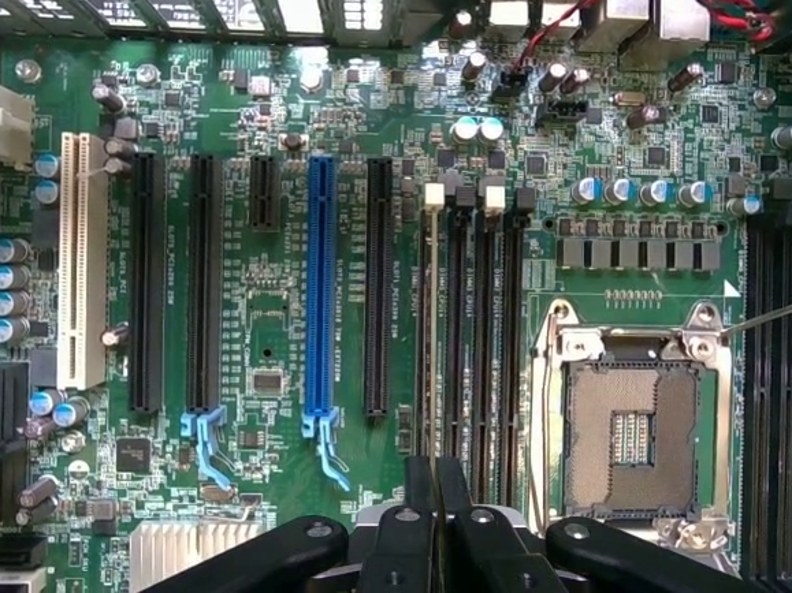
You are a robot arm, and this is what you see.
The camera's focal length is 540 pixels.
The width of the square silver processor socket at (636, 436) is 4.8 cm.
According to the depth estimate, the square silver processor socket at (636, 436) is 20.2 cm from the camera.
